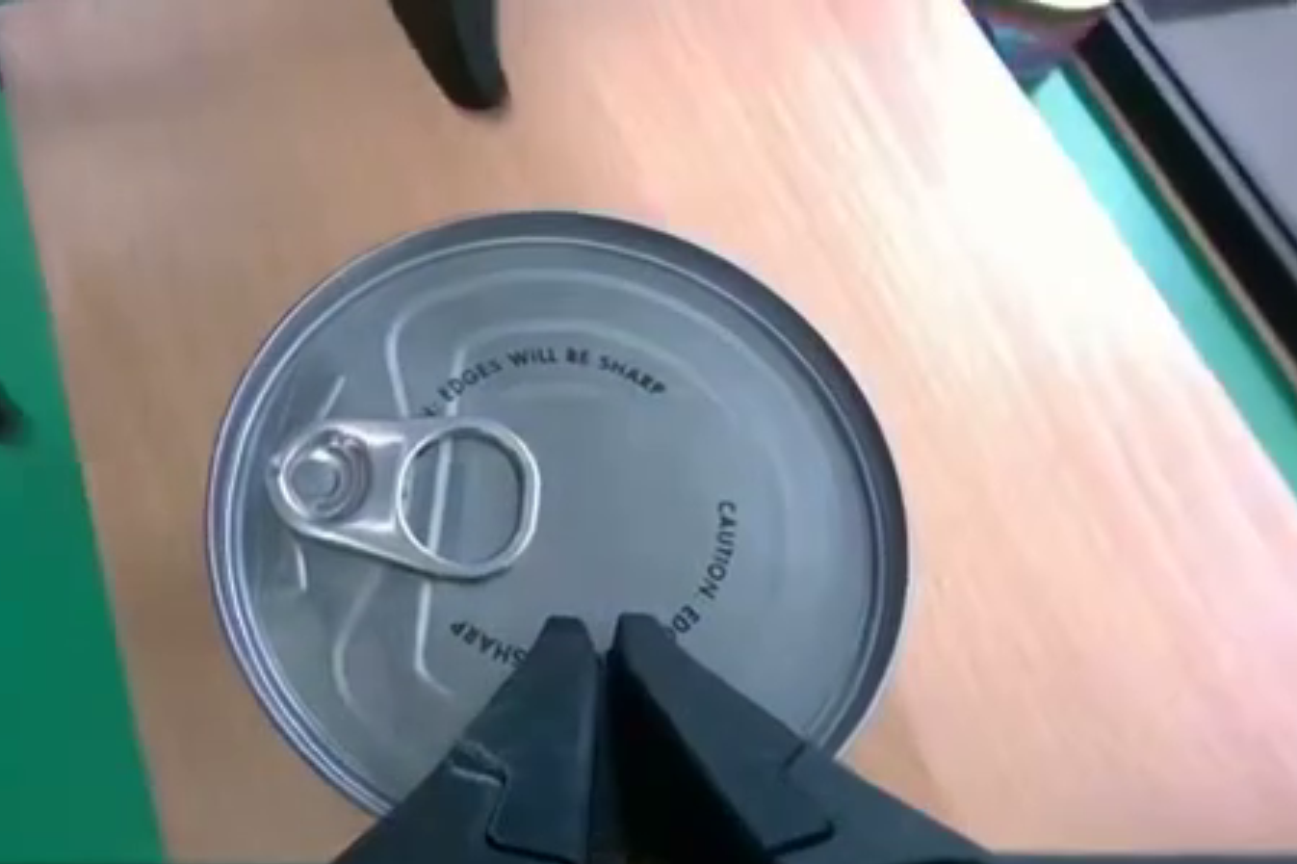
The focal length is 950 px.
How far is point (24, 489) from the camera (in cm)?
27.6
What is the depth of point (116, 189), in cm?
14.3
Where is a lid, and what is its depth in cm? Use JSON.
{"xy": [553, 432], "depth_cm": 11.6}
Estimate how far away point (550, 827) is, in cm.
6.3
